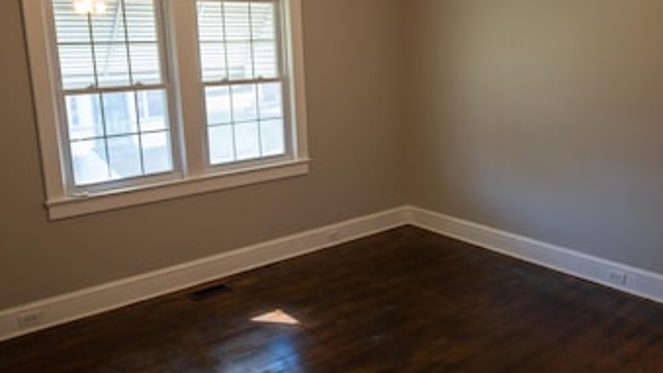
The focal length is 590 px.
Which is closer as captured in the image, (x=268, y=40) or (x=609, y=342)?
(x=609, y=342)

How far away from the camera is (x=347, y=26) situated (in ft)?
16.0

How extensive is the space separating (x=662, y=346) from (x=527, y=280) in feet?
3.56

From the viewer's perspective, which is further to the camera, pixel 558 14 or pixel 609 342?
pixel 558 14

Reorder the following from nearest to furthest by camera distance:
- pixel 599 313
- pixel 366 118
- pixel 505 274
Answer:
pixel 599 313 < pixel 505 274 < pixel 366 118

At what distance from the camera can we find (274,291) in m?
4.22

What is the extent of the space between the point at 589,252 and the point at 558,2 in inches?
71.3

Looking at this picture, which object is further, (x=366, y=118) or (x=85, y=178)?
(x=366, y=118)

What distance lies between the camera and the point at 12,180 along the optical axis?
356 cm

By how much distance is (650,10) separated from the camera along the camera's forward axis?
356 cm

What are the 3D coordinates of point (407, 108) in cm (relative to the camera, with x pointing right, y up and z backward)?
(72, 74, -541)

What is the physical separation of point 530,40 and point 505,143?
0.84 meters

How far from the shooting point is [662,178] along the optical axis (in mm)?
3713

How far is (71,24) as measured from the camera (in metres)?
3.68

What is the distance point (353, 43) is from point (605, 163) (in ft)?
7.32

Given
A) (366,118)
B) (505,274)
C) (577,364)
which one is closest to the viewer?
(577,364)

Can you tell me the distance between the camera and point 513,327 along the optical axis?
3.57 meters

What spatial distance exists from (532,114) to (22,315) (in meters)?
3.74

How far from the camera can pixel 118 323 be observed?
12.5ft

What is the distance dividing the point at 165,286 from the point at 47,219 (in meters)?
0.93

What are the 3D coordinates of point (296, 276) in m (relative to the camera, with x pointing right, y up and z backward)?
(-0.26, -0.67, -4.48)

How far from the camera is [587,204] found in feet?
13.7

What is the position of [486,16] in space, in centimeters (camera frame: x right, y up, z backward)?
(123, 136, -455)
